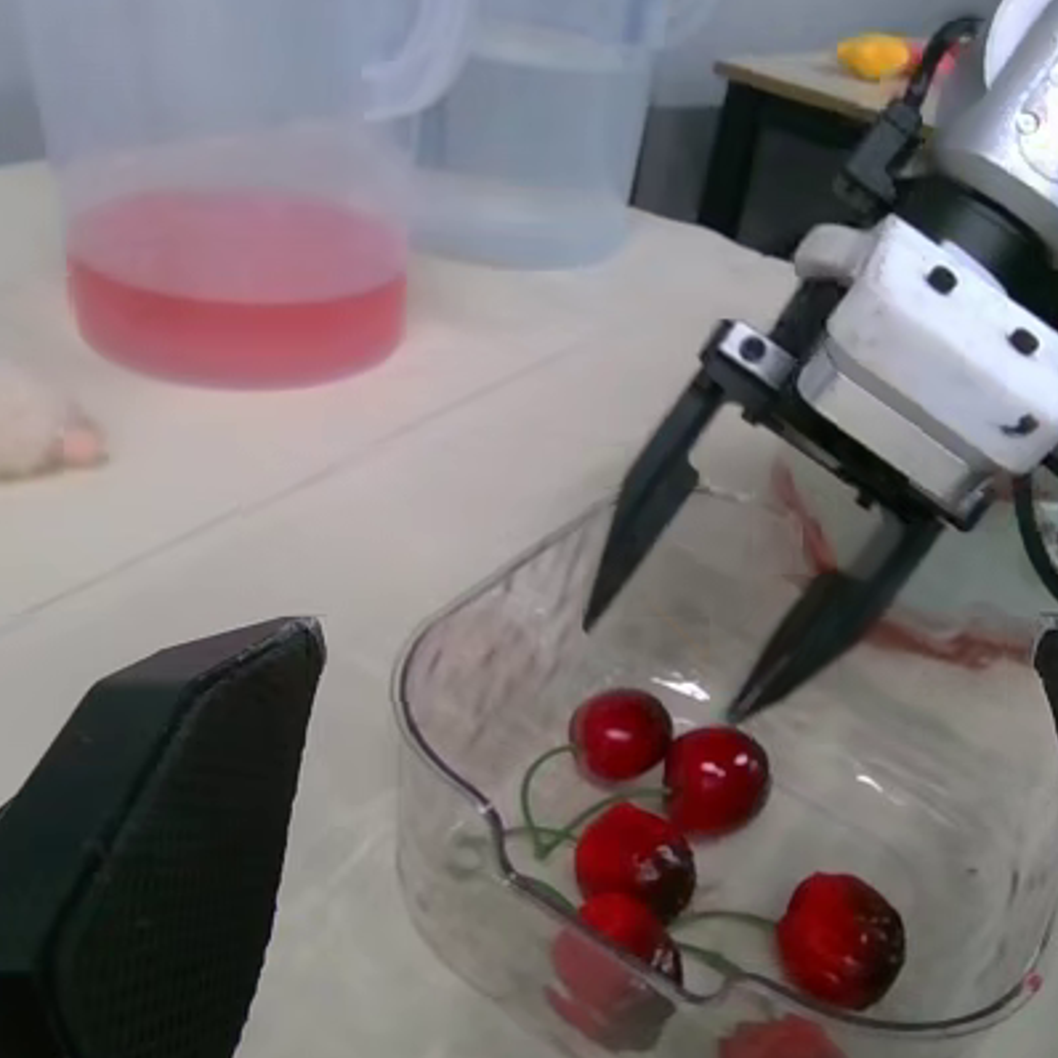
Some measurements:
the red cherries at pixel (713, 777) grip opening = 1.1 inches.
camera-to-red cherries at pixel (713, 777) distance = 11.3 inches.
